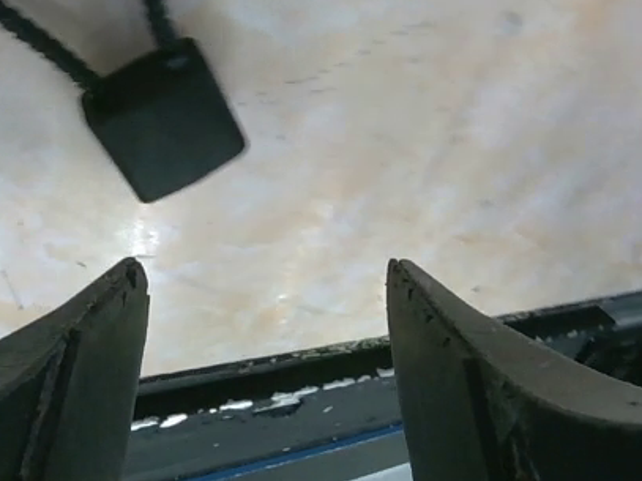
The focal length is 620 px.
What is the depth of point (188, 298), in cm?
22.8
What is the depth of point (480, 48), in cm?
20.2
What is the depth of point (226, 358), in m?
0.264
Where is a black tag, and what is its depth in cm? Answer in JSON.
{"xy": [160, 117], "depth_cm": 14.7}
